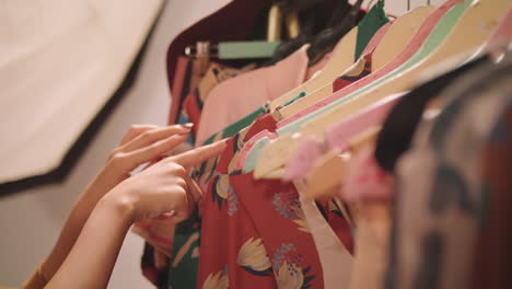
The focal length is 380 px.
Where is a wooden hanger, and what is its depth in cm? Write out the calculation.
Position in the image: (256, 153)
Edges: (243, 166), (451, 4)
Span in pixels = sqrt((451 - 243)^2 + (166 - 4)^2) = 264 px
Real span: about 24.0 cm
Distance = focal length * real span / span in pixels = 380 * 24.0 / 264 = 34.5 cm
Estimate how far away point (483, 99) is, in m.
0.198
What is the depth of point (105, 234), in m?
0.365
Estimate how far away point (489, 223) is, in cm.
19.6
